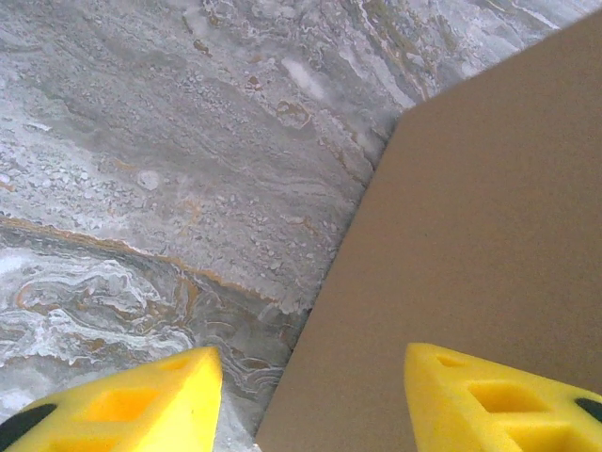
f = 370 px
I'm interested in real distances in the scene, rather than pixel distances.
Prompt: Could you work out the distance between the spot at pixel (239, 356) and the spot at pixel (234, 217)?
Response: I get 3.0 inches.

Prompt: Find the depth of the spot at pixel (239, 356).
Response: The spot at pixel (239, 356) sits about 8.0 inches away.

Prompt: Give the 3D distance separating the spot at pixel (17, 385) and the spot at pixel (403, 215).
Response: roughly 7.5 inches

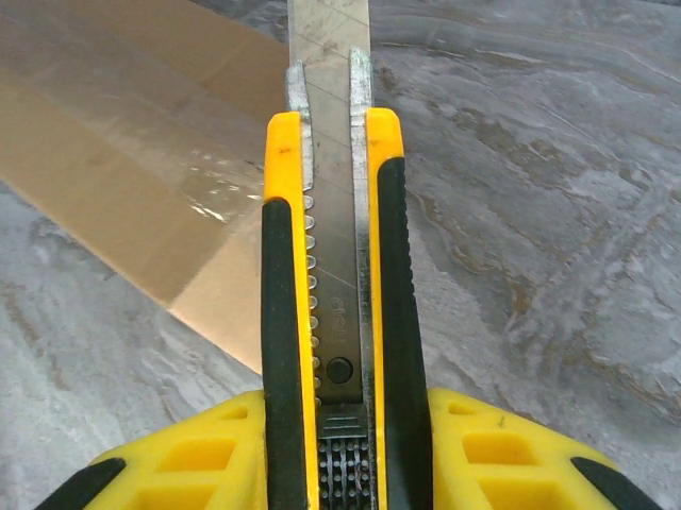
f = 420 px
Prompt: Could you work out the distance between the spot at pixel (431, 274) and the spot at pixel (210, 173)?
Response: I get 7.9 inches.

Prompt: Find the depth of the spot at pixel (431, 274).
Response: The spot at pixel (431, 274) sits about 12.8 inches away.

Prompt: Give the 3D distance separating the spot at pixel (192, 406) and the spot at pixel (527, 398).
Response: roughly 9.3 inches

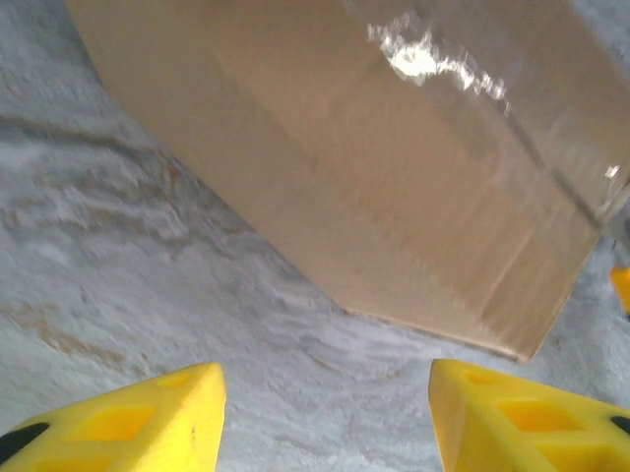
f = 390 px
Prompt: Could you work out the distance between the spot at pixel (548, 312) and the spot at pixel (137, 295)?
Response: I get 8.9 inches.

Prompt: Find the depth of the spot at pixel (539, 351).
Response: The spot at pixel (539, 351) sits about 14.1 inches away.

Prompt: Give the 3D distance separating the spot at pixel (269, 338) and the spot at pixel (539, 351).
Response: roughly 10.2 inches

